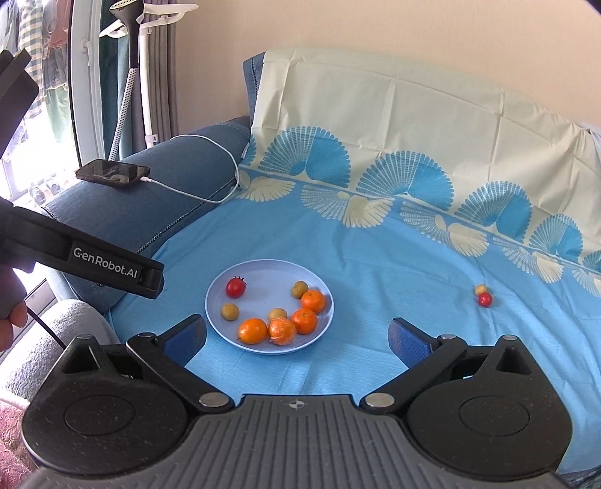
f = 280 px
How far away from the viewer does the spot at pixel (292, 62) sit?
Around 66.7 cm.

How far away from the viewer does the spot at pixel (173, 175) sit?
Around 52.6 cm.

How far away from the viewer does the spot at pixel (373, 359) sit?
Around 36.4 cm.

